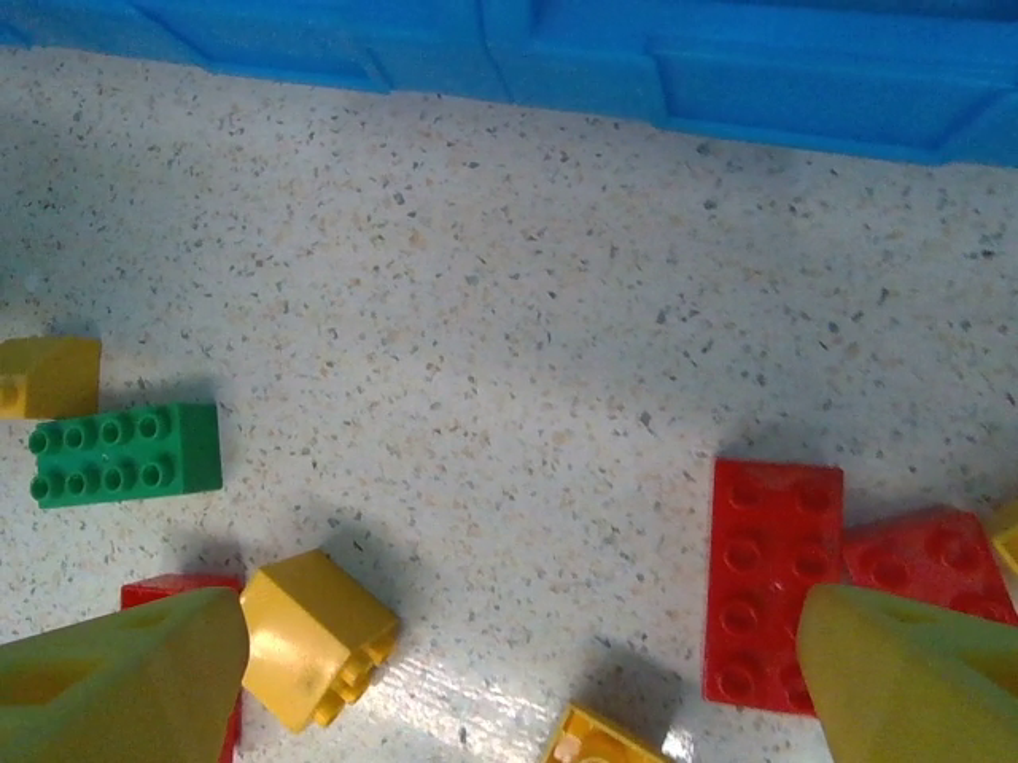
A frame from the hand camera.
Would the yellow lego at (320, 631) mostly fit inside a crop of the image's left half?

yes

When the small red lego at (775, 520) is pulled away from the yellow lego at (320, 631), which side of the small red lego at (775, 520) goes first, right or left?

right

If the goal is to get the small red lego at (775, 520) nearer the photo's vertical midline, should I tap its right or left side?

right

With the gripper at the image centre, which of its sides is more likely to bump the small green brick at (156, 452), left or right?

left

